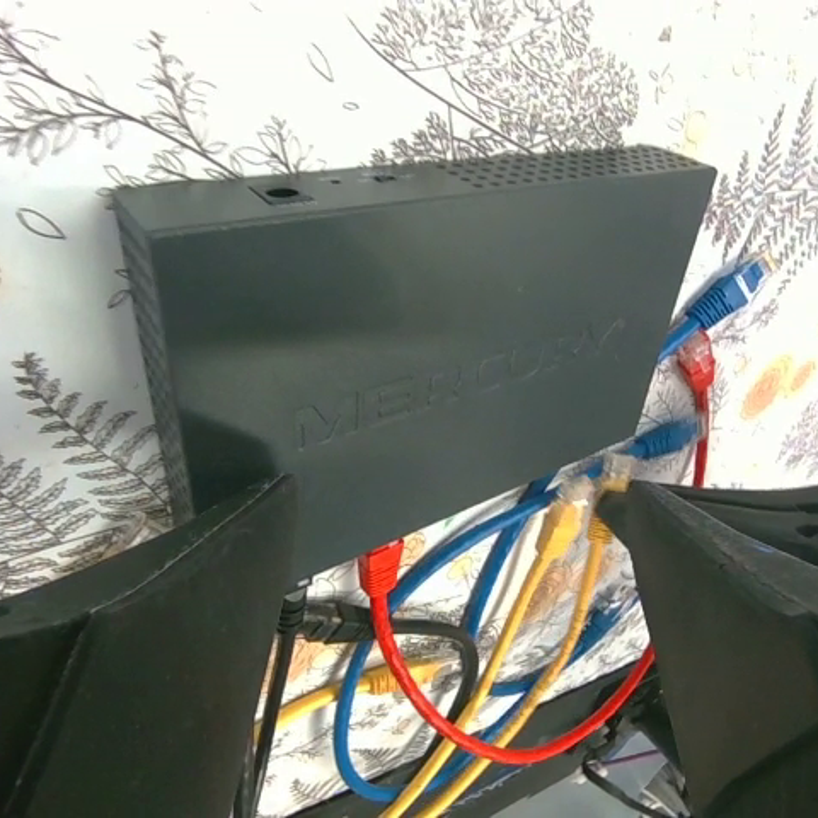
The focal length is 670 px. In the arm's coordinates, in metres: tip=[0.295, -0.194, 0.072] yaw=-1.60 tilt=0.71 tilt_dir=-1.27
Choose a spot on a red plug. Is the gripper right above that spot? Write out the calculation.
Red plug: pixel (379, 566)
Where the gripper would land: (385, 429)
Error right in the picture ~ -0.001 m
Error up in the picture ~ -0.061 m
Picture right, in the arm's axes = (cos(yaw), sin(yaw)) = (cos(-1.60), sin(-1.60)) = (-0.029, -1.000)
Picture up, in the arm's axes = (-sin(yaw), cos(yaw)) = (1.000, -0.029)
Move = error right * picture right + error up * picture up = -0.001 * (-0.029, -1.000) + (-0.061) * (1.000, -0.029) = (-0.061, 0.003) m
Target = tip + move = (0.295, -0.194) + (-0.061, 0.003) = (0.234, -0.191) m
Distance to move = sqrt((-0.061)**2 + 0.003**2) = 0.061 m
Lined up (within 0.02 m)? 0.061 >= 0.02, so no
